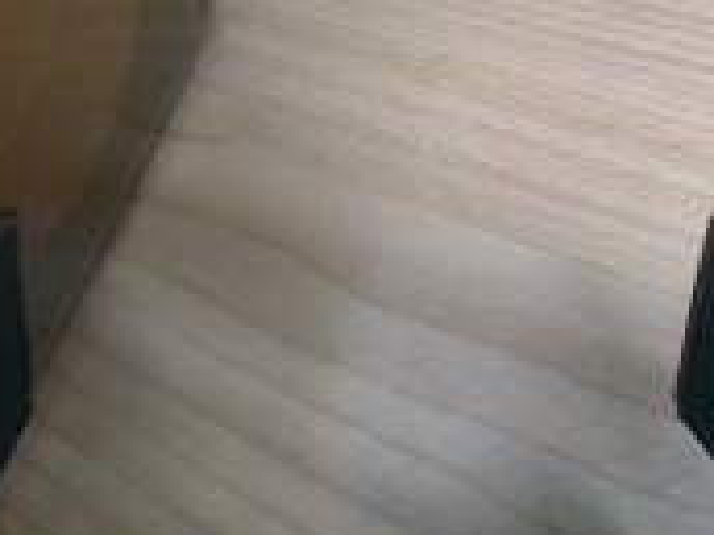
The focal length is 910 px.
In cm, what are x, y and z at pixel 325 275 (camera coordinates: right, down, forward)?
(-0.5, 0.1, 14.3)

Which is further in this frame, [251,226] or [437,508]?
[251,226]

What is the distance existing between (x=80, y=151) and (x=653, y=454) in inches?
3.66

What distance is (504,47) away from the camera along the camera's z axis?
16.8cm

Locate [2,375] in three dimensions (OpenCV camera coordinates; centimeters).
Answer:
(-3.6, 1.1, 8.8)

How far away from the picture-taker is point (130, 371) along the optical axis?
13.5cm

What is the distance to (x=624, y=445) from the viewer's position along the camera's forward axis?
0.126 metres

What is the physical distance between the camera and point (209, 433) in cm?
12.9

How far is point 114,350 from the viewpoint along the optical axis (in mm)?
137

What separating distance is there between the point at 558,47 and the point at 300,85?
0.047m

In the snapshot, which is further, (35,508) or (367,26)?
(367,26)

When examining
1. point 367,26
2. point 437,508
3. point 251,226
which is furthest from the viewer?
point 367,26

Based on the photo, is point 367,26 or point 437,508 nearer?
point 437,508

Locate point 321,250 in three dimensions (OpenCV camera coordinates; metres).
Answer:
(-0.006, -0.003, 0.146)

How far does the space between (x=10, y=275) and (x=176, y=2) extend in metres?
0.084

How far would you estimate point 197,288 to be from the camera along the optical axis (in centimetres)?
14.3

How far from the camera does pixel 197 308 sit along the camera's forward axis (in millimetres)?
141

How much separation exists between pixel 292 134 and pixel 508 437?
0.214ft

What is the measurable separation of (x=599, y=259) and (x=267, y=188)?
5.5 cm

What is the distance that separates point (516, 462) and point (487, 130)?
0.194 ft

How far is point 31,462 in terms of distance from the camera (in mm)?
128

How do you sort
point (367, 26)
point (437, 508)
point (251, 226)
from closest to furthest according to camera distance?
point (437, 508), point (251, 226), point (367, 26)

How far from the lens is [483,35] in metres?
0.170
